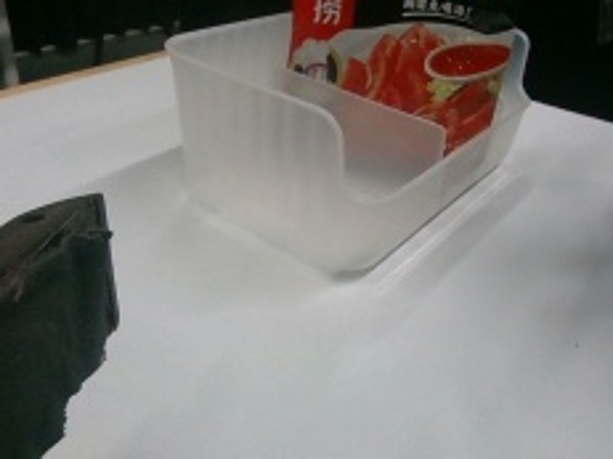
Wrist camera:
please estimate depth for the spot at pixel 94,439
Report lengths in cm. 21.7 cm
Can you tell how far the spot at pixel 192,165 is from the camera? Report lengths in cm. 33.6 cm
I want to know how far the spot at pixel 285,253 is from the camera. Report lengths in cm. 31.6 cm
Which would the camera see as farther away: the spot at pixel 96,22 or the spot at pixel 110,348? the spot at pixel 96,22
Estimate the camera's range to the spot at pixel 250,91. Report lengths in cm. 26.5 cm
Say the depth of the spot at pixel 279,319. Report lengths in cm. 27.4 cm
